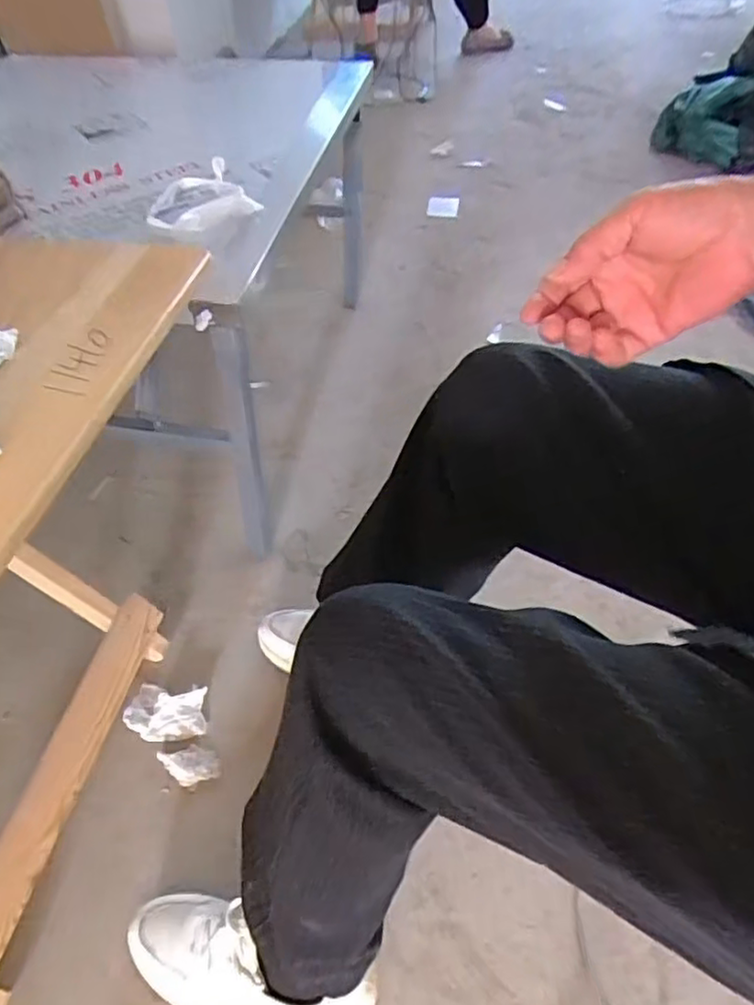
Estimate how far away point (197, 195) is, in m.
0.793
